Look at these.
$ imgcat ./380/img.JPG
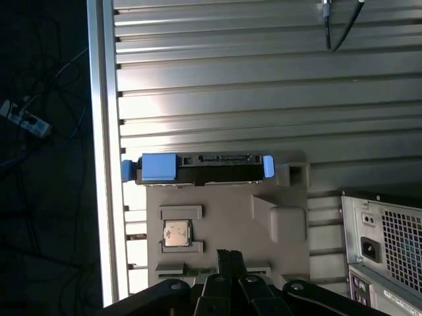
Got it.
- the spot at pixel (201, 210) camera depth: 35.1 centimeters
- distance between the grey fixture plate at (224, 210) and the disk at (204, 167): 16.0 centimeters
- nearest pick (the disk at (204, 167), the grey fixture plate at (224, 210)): the disk
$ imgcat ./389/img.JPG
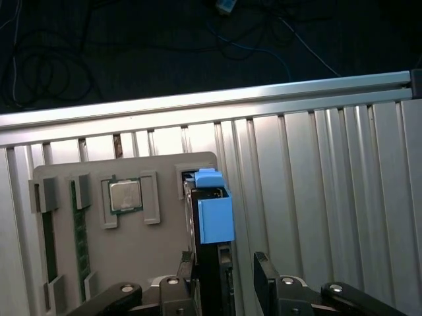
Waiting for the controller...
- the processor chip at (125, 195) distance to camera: 28.9 centimeters
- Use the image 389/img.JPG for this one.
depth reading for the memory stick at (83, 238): 28.3 centimeters
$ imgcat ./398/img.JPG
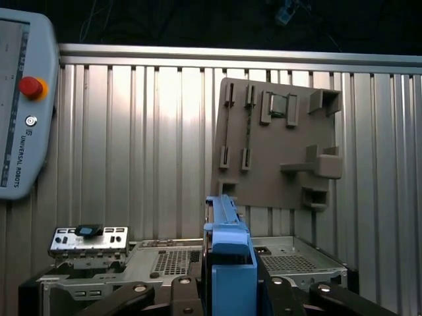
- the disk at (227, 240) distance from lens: 12.3 centimeters
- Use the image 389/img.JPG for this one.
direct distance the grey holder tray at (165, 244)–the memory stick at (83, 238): 9.1 centimeters
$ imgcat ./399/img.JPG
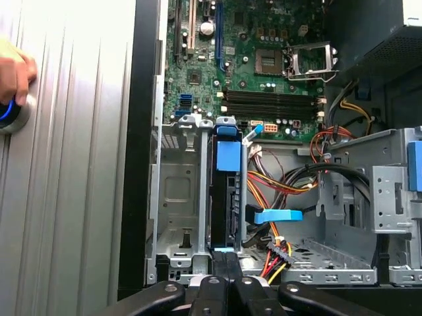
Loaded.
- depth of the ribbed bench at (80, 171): 37.2 centimeters
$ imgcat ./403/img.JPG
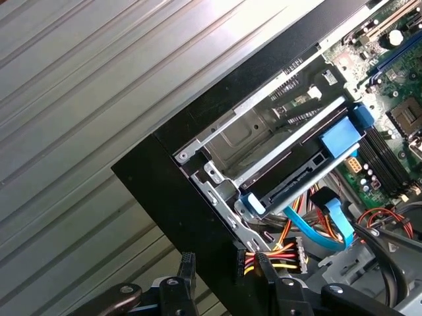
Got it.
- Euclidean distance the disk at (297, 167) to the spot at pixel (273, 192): 2.6 centimeters
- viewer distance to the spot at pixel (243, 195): 19.7 centimeters
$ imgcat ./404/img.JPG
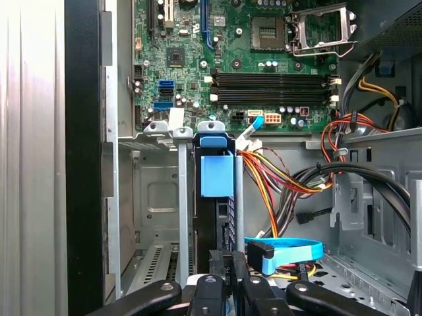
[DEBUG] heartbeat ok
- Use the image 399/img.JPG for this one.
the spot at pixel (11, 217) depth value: 35.7 centimeters
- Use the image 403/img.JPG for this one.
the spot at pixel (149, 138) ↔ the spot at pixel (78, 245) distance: 25.5 centimeters
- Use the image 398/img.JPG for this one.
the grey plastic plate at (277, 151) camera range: 45.8 centimeters
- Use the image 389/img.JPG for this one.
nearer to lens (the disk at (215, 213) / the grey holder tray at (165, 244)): the disk
